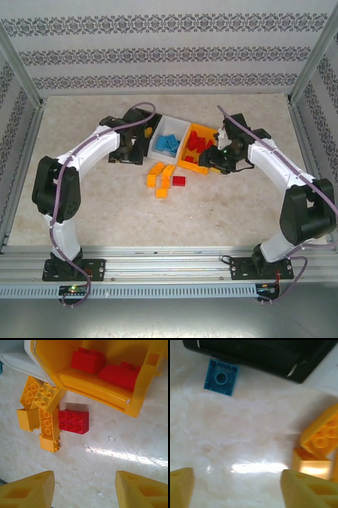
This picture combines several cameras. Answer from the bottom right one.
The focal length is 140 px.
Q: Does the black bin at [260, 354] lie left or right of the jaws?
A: right
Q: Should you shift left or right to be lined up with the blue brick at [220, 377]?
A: left
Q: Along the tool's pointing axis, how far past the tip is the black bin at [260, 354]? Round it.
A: 0.07 m
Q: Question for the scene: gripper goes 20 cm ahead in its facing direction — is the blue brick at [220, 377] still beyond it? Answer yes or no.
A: no
